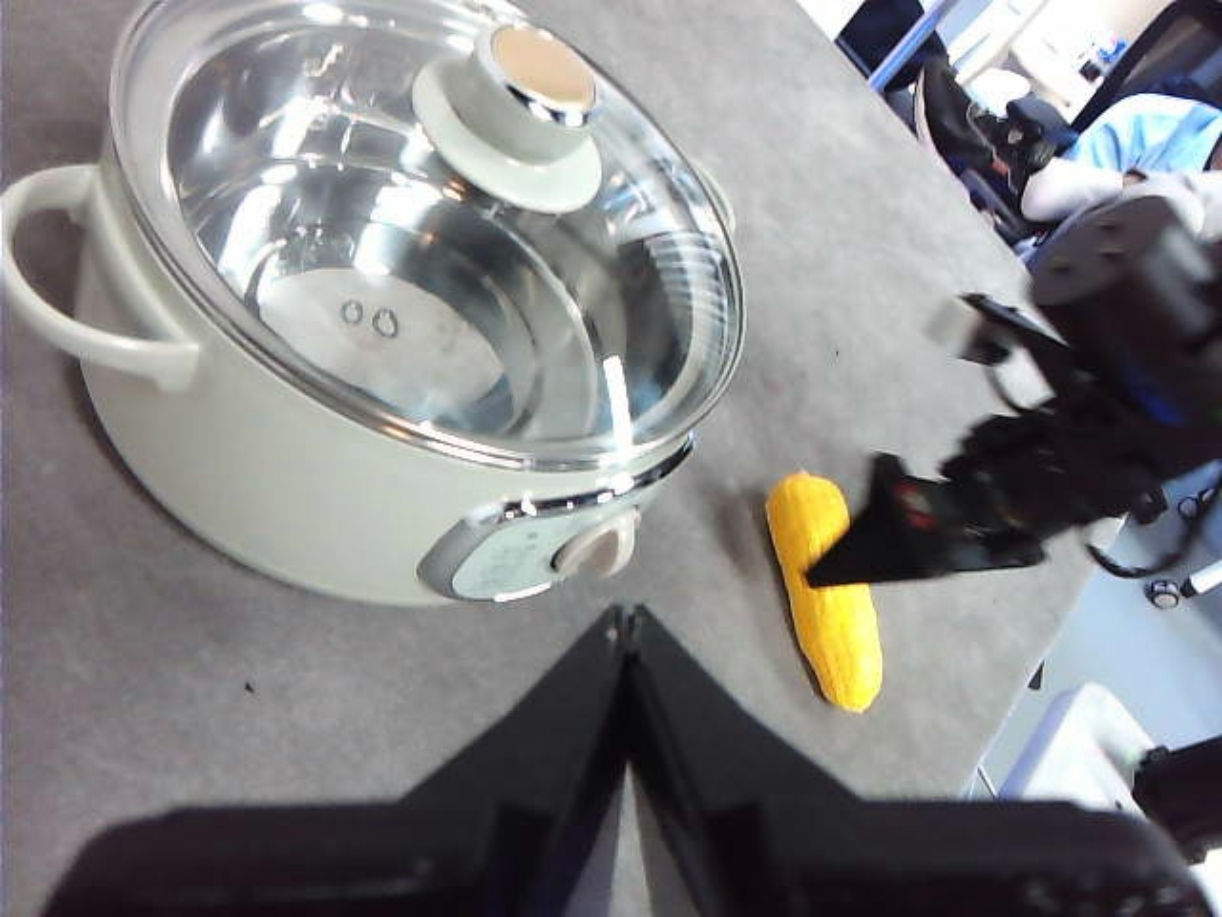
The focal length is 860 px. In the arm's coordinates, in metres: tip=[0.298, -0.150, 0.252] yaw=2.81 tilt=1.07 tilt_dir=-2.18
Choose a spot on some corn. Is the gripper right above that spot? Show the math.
Corn: pixel (825, 616)
Going straight down, the gripper lands at: (313, 909)
Error right in the picture: about 0.231 m
Error up in the picture: about 0.153 m
Picture right, in the arm's axes = (cos(yaw), sin(yaw)) = (cos(2.81), sin(2.81)) = (-0.946, 0.326)
Picture up, in the arm's axes = (-sin(yaw), cos(yaw)) = (-0.326, -0.946)
Move = error right * picture right + error up * picture up = 0.231 * (-0.946, 0.326) + 0.153 * (-0.326, -0.946) = (-0.268, -0.069) m
Target = tip + move = (0.298, -0.150) + (-0.268, -0.069) = (0.030, -0.219) m
Length of the move = sqrt((-0.268)^2 + (-0.069)^2) = 0.277 m
Lined up (within 0.02 m)? 0.277 >= 0.02, so no
